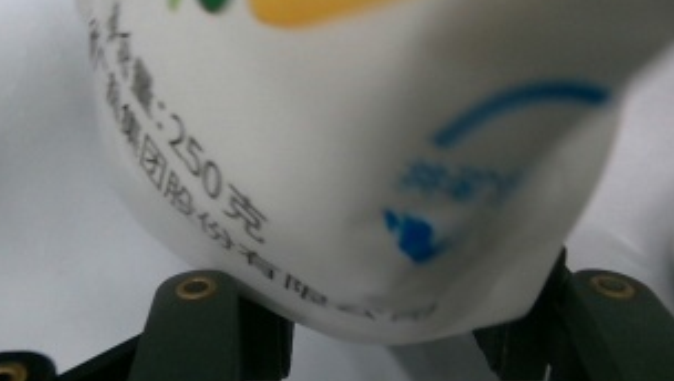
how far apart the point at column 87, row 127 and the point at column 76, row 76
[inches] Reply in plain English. The direct distance between the point at column 87, row 127 and the point at column 76, row 76 works out to 1.6 in.
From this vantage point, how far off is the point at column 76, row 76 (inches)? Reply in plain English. The picture puts the point at column 76, row 76 at a depth of 8.4 in.
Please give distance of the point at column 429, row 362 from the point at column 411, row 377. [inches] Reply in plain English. The point at column 411, row 377 lies at a distance from the point at column 429, row 362 of about 0.2 in.
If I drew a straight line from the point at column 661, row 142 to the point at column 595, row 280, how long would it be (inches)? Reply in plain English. The 3D distance between the point at column 661, row 142 and the point at column 595, row 280 comes to 2.3 in.
